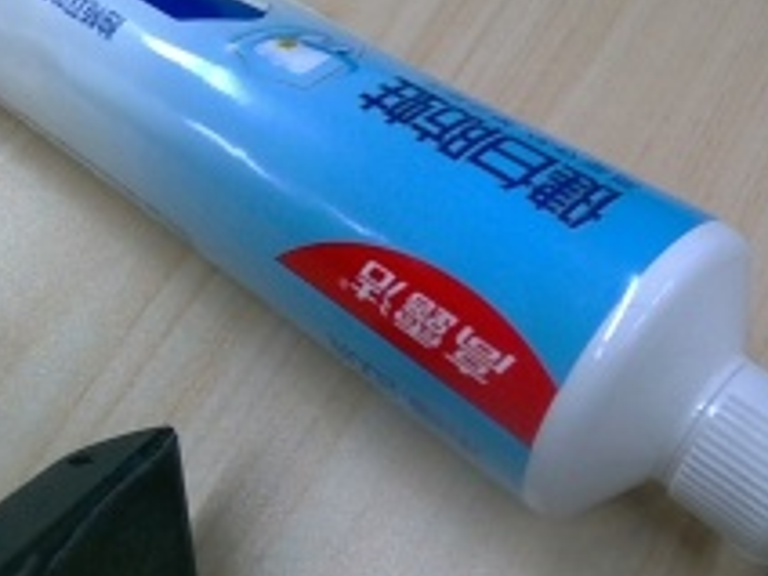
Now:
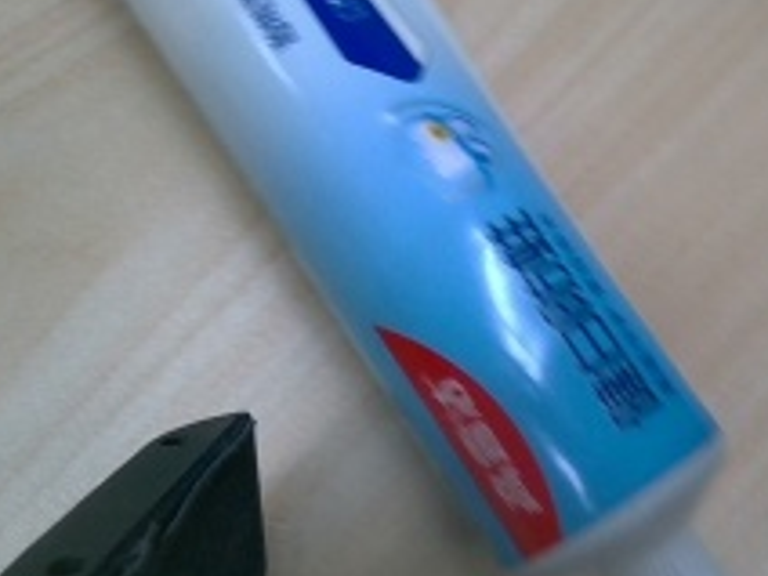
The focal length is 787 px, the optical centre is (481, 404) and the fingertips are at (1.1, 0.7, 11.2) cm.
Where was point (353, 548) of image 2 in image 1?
[347, 564]
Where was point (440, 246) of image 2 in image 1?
[311, 134]
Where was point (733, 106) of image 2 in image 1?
[648, 19]
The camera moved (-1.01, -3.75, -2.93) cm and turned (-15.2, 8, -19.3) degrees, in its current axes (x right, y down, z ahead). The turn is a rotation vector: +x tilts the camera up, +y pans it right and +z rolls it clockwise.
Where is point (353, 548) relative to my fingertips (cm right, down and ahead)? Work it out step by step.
Same point in image 1: (347, 564)
Lens distortion: small
Without the rotation = (347, 564) rotated by (15.2, -8, 19.3) degrees = (222, 285)
Disparity in y = 285 - 548 = -263 px
Pixels from centre = 285 - 404 = -119 px
Depth = (focal length * move down - pixels from centre * move ahead) / disparity = (787 * (-3.75) - (-119) * (-2.93)) / (-263) = (-2951.25 - 348.67) / (-263) = -3299.92 / (-263) = 12.5 cm
Right of the camera = (x - centre x) * depth / focal length = (353 - 481) * 12.5 / 787 = -2.0 cm
Down from the camera = (y - centre y) * depth / focal length = (548 - 404) * 12.5 / 787 = 2.3 cm
From the fingertips = (right, down, depth) - fingertips = (-2.0, 2.3, 12.5) - (1.1, 0.7, 11.2) = (-3.1, 1.6, 1.3) cm
If I closed now, would that point be between the fingertips? no
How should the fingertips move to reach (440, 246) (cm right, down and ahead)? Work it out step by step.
Same point in image 1: (311, 134)
Lens distortion: small
Without the rotation = (311, 134) rotated by (15.2, -8, 19.3) degrees = (317, -215)
Disparity in y = -215 - 246 = -461 px
Pixels from centre = -215 - 404 = -619 px
Depth = (focal length * move down - pixels from centre * move ahead) / disparity = (787 * (-3.75) - (-619) * (-2.93)) / (-461) = (-2951.25 - 1813.67) / (-461) = -4764.92 / (-461) = 10.3 cm
Right of the camera = (x - centre x) * depth / focal length = (440 - 481) * 10.3 / 787 = -0.5 cm
Down from the camera = (y - centre y) * depth / focal length = (246 - 404) * 10.3 / 787 = -2.1 cm
From the fingertips = (right, down, depth) - fingertips = (-0.5, -2.1, 10.3) - (1.1, 0.7, 11.2) = (-1.6, -2.8, -0.9) cm
If I closed now, would that point be between the fingertips? no
